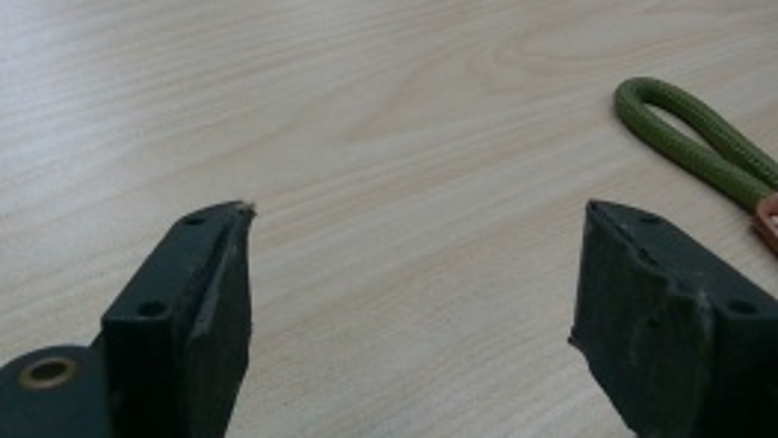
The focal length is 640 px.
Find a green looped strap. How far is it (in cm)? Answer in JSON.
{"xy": [735, 167], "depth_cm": 18.6}
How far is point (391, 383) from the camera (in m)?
0.138
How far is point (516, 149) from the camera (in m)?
0.201
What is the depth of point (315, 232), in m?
0.171
